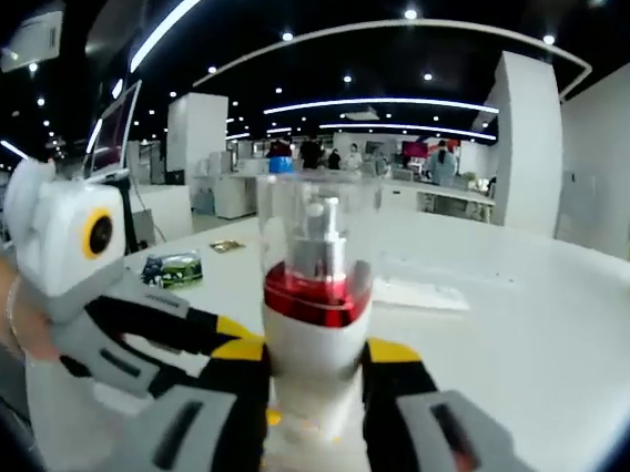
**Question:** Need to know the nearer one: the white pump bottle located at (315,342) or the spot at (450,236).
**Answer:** the white pump bottle located at (315,342)

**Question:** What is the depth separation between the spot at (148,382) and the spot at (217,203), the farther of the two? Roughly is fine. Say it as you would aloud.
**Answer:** three hundred fifty-three centimetres

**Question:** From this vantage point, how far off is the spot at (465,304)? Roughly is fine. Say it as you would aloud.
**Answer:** twenty-six centimetres

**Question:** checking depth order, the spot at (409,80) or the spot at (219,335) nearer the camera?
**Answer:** the spot at (219,335)

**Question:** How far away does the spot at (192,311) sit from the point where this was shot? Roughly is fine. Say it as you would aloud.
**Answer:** fourteen centimetres

